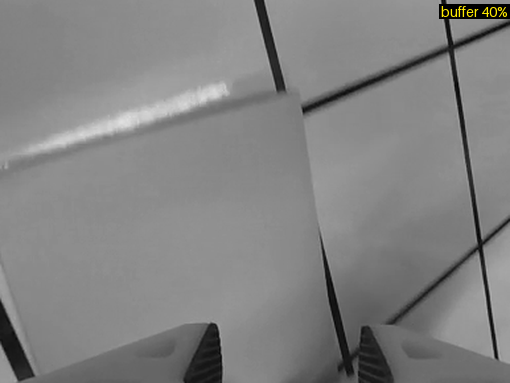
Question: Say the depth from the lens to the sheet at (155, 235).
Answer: About 151 mm.

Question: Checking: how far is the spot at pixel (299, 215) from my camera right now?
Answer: 182 mm or so.

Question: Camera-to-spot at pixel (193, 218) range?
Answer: 158 mm, roughly.

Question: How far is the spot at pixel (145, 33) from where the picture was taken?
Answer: 141 mm.

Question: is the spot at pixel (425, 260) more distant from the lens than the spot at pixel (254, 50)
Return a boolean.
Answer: true

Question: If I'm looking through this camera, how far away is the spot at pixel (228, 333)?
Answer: Roughly 170 mm from the viewpoint.

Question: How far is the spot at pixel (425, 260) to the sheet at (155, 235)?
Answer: My estimate is 133 mm.

